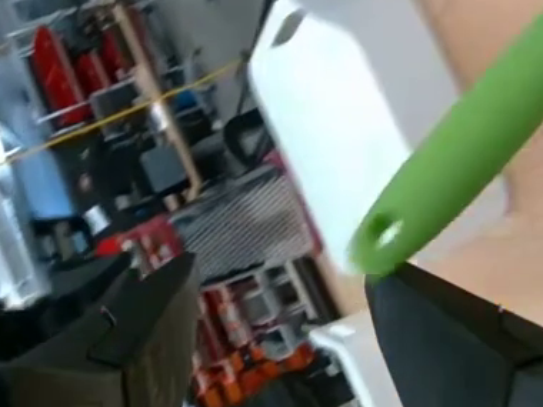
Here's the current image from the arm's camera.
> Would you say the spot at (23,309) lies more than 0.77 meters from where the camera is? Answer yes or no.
No.
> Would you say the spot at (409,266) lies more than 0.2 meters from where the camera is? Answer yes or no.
No.
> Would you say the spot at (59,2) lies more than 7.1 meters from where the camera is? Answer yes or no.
No.
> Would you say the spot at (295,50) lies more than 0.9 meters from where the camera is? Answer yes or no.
No.
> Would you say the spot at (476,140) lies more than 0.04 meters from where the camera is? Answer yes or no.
Yes.
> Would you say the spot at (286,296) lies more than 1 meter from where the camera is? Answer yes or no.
Yes.
